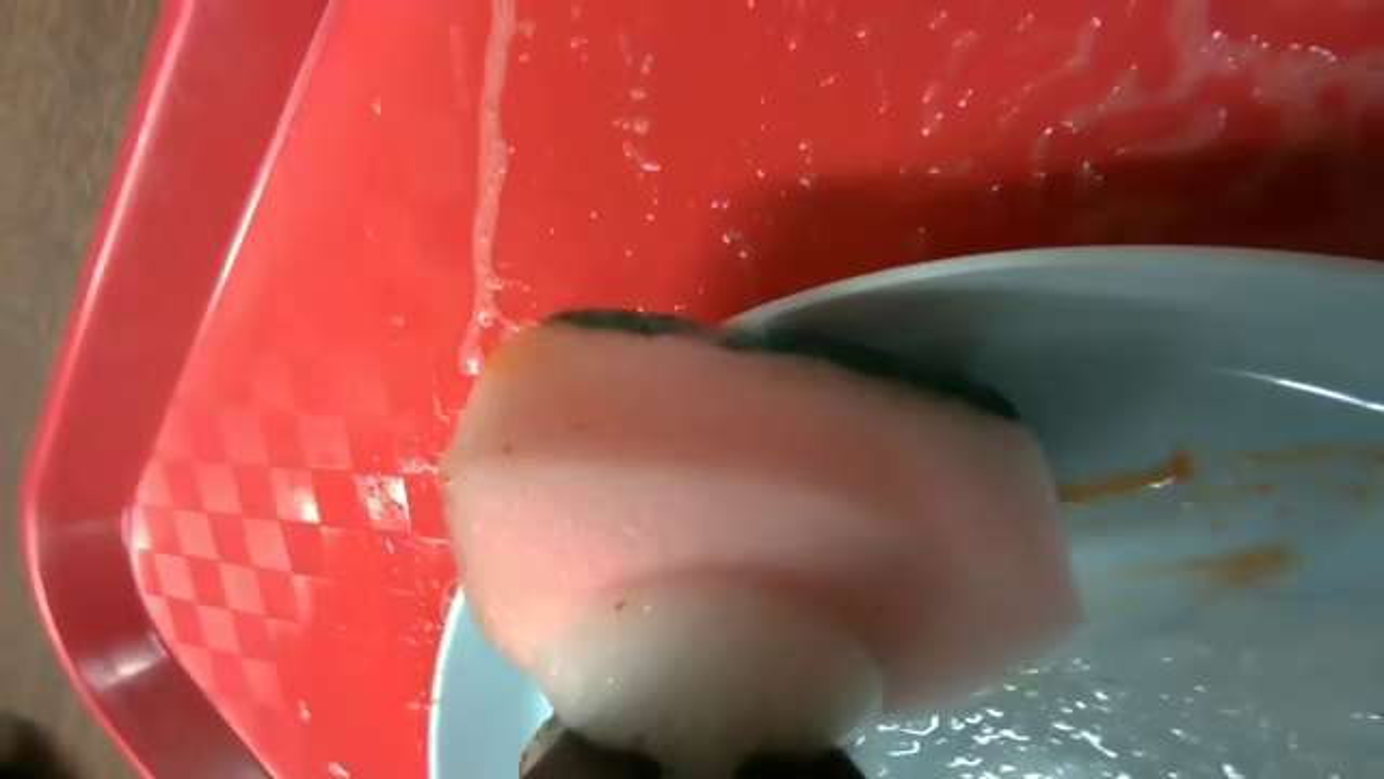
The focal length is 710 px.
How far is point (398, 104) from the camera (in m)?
0.114
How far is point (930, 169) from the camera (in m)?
0.087
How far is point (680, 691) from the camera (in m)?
0.068
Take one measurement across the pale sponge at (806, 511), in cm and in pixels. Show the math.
Real span ≈ 6.7 cm
Endpoints: (466, 585), (1043, 461)
Span in pixels = √((1043 - 466)² + (585 - 461)²) = 590 px
